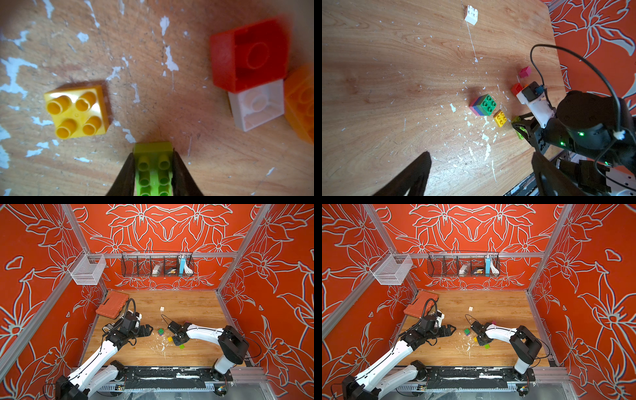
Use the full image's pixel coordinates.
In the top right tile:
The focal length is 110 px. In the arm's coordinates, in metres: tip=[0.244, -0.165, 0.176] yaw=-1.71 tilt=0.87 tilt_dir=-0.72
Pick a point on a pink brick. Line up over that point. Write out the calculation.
Pink brick: pixel (525, 71)
Where the gripper would land: (438, 136)
Offset right in the picture ~ 0.261 m
Offset up in the picture ~ 0.181 m
Picture right, in the arm's axes = (cos(yaw), sin(yaw)) = (cos(-1.71), sin(-1.71)) = (-0.139, -0.990)
Picture up, in the arm's axes = (-sin(yaw), cos(yaw)) = (0.990, -0.139)
Move = offset right * picture right + offset up * picture up = 0.261 * (-0.139, -0.990) + 0.181 * (0.990, -0.139) = (0.143, -0.284) m
New position = tip + move = (0.244, -0.165) + (0.143, -0.284) = (0.387, -0.449) m
Distance to move = sqrt(0.143**2 + (-0.284)**2) = 0.318 m
Lined up already (within 0.02 m)? 0.318 >= 0.02, so no
